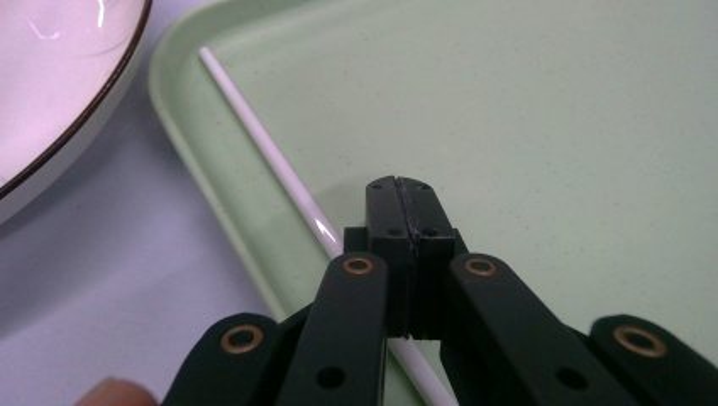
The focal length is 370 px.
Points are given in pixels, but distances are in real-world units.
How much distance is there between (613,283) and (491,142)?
0.061m

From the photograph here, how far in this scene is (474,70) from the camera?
5.63 inches

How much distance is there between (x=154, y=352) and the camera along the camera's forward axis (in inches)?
3.78

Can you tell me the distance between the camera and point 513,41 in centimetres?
15.2

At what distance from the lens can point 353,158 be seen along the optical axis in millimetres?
122

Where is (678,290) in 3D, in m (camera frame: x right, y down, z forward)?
(0.105, 0.029, 0.120)

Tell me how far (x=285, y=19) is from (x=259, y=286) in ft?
0.326

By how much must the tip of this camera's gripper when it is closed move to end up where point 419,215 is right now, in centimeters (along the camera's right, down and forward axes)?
(0.4, 0.1, -2.7)

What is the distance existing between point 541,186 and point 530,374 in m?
0.094

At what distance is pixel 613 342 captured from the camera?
2.17 inches

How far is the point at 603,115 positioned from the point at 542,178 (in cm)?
4.4

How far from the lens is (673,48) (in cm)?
16.6

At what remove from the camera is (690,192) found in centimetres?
13.6

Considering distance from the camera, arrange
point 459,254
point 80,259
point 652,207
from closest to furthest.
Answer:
point 459,254, point 80,259, point 652,207

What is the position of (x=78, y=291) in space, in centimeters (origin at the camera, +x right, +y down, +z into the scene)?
(-7.6, 2.4, 9.9)

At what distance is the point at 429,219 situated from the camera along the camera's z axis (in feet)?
0.271

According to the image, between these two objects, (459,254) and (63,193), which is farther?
(63,193)

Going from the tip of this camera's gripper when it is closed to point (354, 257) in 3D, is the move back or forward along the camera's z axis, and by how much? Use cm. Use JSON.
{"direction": "back", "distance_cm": 3.7}

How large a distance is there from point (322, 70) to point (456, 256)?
88 mm

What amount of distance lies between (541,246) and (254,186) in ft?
0.307

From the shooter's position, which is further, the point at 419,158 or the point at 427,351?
the point at 419,158

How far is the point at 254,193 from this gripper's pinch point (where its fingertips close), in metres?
0.042

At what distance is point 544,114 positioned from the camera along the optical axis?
0.458 feet

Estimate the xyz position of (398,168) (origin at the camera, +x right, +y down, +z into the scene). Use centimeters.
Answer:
(1.3, -1.2, 12.3)

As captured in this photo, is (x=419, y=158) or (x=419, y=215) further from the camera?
(x=419, y=158)

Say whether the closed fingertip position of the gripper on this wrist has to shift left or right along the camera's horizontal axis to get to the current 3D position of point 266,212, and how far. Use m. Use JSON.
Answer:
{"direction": "left", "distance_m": 0.038}

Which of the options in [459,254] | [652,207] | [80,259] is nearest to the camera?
[459,254]
